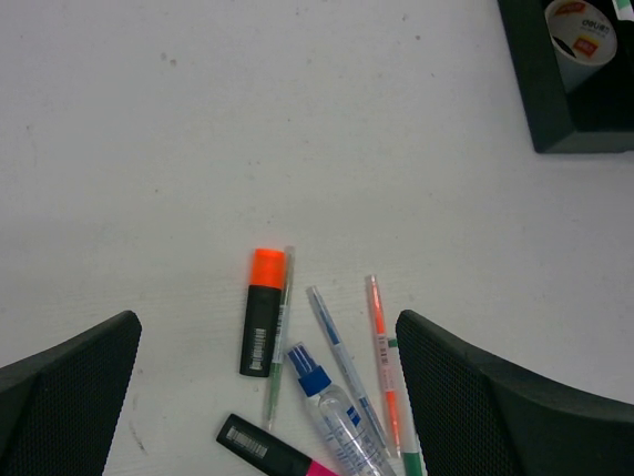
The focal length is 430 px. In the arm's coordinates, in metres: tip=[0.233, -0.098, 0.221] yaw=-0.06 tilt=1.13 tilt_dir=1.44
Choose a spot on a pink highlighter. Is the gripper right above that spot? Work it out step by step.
Pink highlighter: pixel (282, 462)
Going straight down, the gripper lands at: (236, 373)
Error right in the picture ~ 0.035 m
Error up in the picture ~ -0.065 m
Picture right, in the arm's axes = (cos(yaw), sin(yaw)) = (cos(-0.06), sin(-0.06)) = (0.998, -0.060)
Picture up, in the arm's axes = (-sin(yaw), cos(yaw)) = (0.060, 0.998)
Move = error right * picture right + error up * picture up = 0.035 * (0.998, -0.060) + (-0.065) * (0.060, 0.998) = (0.031, -0.067) m
Goal = tip + move = (0.233, -0.098) + (0.031, -0.067) = (0.264, -0.165) m
Distance to move = sqrt(0.031**2 + (-0.067)**2) = 0.074 m
Lined up (within 0.02 m)? 0.074 >= 0.02, so no
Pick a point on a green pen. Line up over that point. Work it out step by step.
Green pen: pixel (277, 353)
Going straight down, the gripper lands at: (236, 373)
Error right in the picture ~ 0.032 m
Error up in the picture ~ 0.016 m
Picture right, in the arm's axes = (cos(yaw), sin(yaw)) = (cos(-0.06), sin(-0.06)) = (0.998, -0.060)
Picture up, in the arm's axes = (-sin(yaw), cos(yaw)) = (0.060, 0.998)
Move = error right * picture right + error up * picture up = 0.032 * (0.998, -0.060) + 0.016 * (0.060, 0.998) = (0.033, 0.014) m
Goal = tip + move = (0.233, -0.098) + (0.033, 0.014) = (0.266, -0.084) m
Distance to move = sqrt(0.033**2 + 0.014**2) = 0.036 m
Lined up before moving (within 0.02 m)? 0.036 >= 0.02, so no
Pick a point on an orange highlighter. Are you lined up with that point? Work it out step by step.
Orange highlighter: pixel (263, 313)
Going straight down, the gripper lands at: (236, 373)
Error right in the picture ~ 0.019 m
Error up in the picture ~ 0.046 m
Picture right, in the arm's axes = (cos(yaw), sin(yaw)) = (cos(-0.06), sin(-0.06)) = (0.998, -0.060)
Picture up, in the arm's axes = (-sin(yaw), cos(yaw)) = (0.060, 0.998)
Move = error right * picture right + error up * picture up = 0.019 * (0.998, -0.060) + 0.046 * (0.060, 0.998) = (0.022, 0.045) m
Goal = tip + move = (0.233, -0.098) + (0.022, 0.045) = (0.255, -0.053) m
Distance to move = sqrt(0.022**2 + 0.045**2) = 0.050 m
Lined up (within 0.02 m)? 0.050 >= 0.02, so no
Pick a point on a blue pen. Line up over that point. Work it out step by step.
Blue pen: pixel (344, 370)
Going straight down, the gripper lands at: (236, 373)
Error right in the picture ~ 0.089 m
Error up in the picture ~ 0.003 m
Picture right, in the arm's axes = (cos(yaw), sin(yaw)) = (cos(-0.06), sin(-0.06)) = (0.998, -0.060)
Picture up, in the arm's axes = (-sin(yaw), cos(yaw)) = (0.060, 0.998)
Move = error right * picture right + error up * picture up = 0.089 * (0.998, -0.060) + 0.003 * (0.060, 0.998) = (0.089, -0.002) m
Goal = tip + move = (0.233, -0.098) + (0.089, -0.002) = (0.322, -0.100) m
Distance to move = sqrt(0.089**2 + (-0.002)**2) = 0.089 m
Lined up before moving (within 0.02 m)? 0.089 >= 0.02, so no
